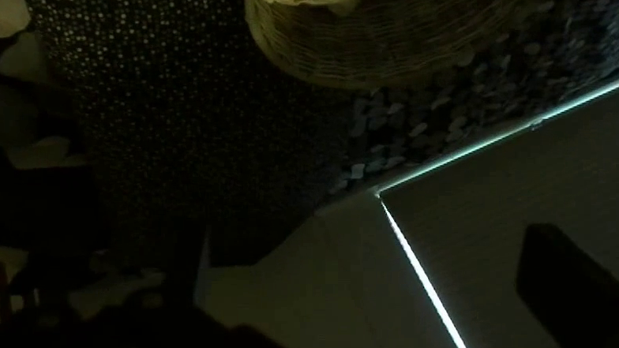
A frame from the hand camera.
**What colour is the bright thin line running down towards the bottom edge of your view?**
White, slightly bluish-green

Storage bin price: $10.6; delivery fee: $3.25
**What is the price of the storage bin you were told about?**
The storage bin costs $10.6.

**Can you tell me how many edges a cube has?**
A cube has 12 edges.

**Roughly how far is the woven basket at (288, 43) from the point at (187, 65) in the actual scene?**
6.7 inches

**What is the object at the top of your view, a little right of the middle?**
It is a woven basket.

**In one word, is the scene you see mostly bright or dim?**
Dim

